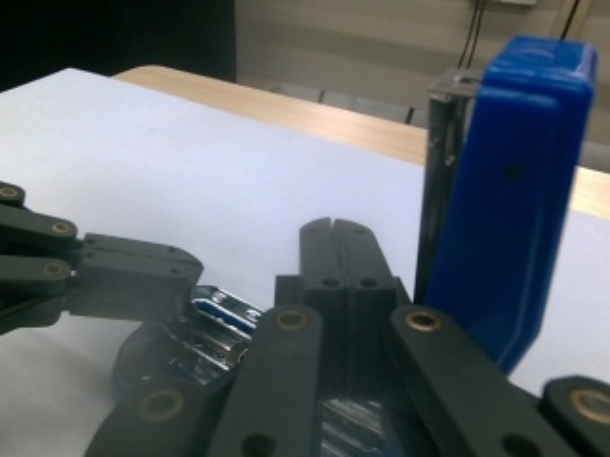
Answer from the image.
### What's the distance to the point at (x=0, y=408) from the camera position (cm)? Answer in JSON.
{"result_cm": 15}

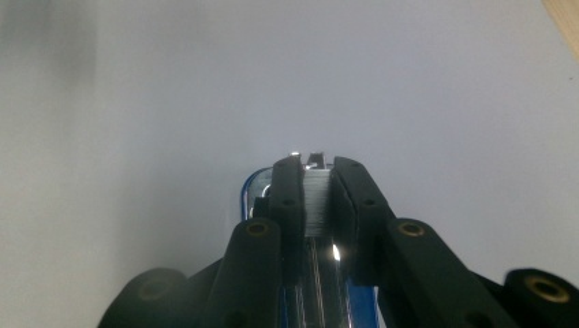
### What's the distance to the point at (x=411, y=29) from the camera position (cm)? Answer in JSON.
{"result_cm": 20}

